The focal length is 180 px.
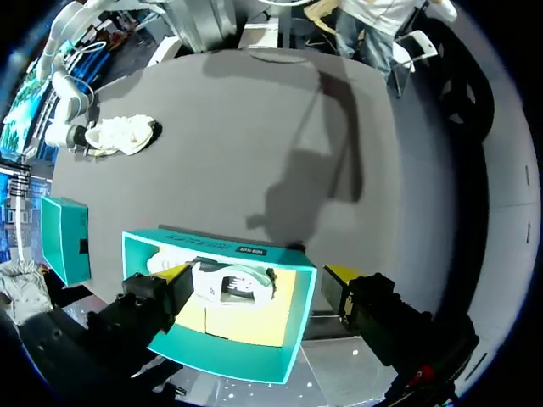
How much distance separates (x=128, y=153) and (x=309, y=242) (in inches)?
23.05

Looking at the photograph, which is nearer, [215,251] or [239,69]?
[215,251]

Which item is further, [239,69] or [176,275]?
[239,69]

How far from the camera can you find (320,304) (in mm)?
384

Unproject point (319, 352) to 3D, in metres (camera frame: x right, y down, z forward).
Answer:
(0.131, 0.366, 0.312)

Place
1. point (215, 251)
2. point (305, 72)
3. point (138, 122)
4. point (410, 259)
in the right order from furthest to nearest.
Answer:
point (410, 259)
point (305, 72)
point (138, 122)
point (215, 251)

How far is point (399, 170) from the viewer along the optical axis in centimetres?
39.8

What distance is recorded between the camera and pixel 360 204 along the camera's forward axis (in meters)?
0.40

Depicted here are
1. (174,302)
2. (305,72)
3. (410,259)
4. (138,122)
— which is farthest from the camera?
(410,259)

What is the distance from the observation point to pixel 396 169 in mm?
399

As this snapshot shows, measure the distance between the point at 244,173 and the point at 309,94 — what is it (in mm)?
285

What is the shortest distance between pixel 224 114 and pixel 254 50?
28.7cm

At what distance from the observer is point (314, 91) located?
42.1 centimetres

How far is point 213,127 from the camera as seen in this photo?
42.6 centimetres

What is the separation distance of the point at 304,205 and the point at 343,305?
0.33 meters

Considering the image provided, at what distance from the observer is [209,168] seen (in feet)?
1.37

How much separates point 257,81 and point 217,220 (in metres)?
0.40

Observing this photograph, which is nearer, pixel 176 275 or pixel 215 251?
pixel 176 275

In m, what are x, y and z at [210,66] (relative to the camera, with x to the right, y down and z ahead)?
(-0.179, -0.446, 0.441)

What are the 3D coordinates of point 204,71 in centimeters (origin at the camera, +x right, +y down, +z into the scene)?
(-20.0, -42.5, 44.1)

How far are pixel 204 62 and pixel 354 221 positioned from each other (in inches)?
26.47

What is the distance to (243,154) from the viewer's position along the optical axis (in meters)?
0.42

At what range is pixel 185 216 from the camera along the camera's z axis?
413mm
